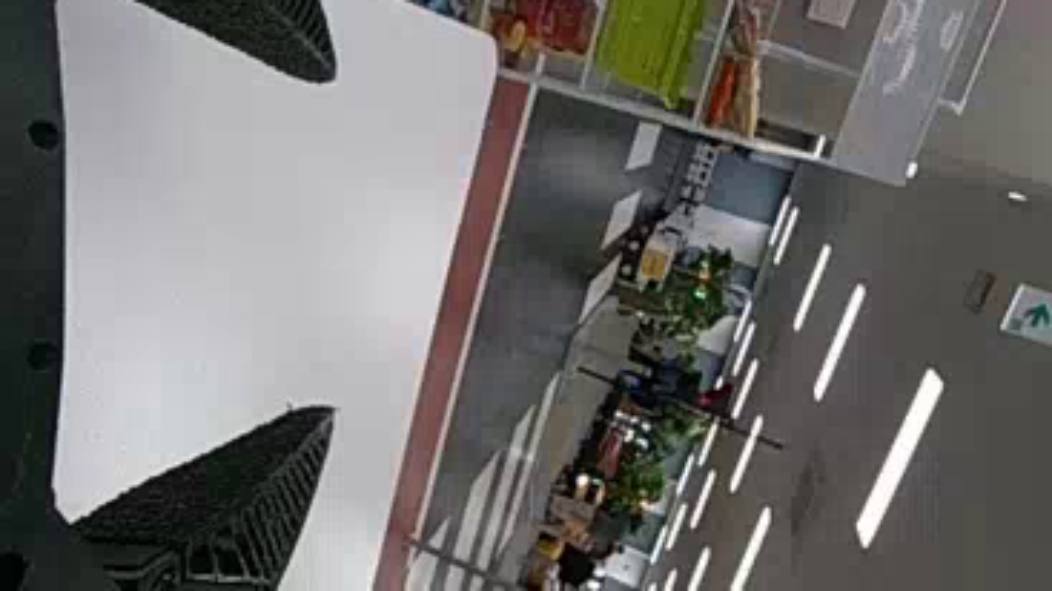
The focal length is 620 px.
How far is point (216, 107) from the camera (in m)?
0.269
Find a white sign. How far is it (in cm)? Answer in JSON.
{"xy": [1030, 317], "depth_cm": 277.4}
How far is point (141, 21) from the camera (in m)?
0.225
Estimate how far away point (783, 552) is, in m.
5.942
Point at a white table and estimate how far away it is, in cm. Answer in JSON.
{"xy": [265, 233], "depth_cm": 32.7}
